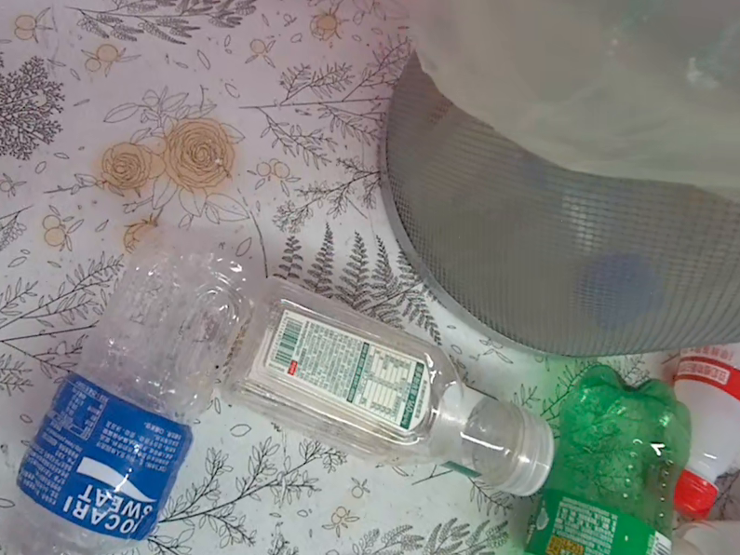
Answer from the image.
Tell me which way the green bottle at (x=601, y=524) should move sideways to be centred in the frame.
left
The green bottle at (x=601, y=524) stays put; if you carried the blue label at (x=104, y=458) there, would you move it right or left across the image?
right
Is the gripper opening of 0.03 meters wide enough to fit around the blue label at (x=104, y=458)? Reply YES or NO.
NO
